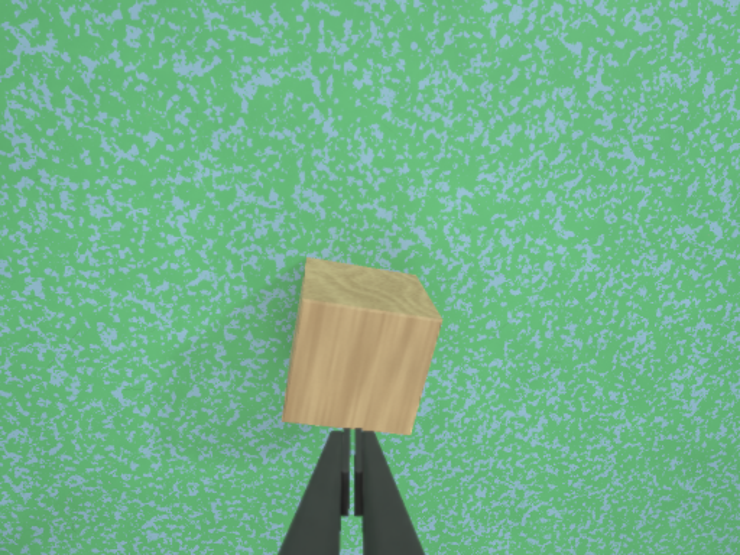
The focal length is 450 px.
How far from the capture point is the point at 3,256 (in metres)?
0.167

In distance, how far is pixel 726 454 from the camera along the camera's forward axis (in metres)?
0.237

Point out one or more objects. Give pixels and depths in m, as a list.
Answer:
- block (360,349): 0.144 m

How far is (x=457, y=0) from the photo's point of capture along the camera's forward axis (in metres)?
0.154

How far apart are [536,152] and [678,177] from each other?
6.2 cm

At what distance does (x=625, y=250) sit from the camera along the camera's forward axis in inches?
7.54

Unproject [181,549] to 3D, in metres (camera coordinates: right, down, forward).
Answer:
(-0.092, 0.133, 0.221)

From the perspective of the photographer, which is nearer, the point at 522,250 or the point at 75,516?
the point at 522,250

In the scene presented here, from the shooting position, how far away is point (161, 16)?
0.482 feet

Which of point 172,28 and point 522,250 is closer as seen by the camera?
point 172,28

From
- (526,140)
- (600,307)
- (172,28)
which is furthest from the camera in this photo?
(600,307)

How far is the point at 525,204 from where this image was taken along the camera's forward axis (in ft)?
0.592

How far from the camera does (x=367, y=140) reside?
16.6 centimetres

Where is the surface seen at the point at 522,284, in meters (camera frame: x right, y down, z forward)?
(0.064, 0.003, 0.192)

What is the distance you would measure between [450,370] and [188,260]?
0.391 feet

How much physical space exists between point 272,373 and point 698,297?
0.628ft

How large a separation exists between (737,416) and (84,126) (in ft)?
1.038

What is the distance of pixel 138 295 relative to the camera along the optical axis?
0.177 m
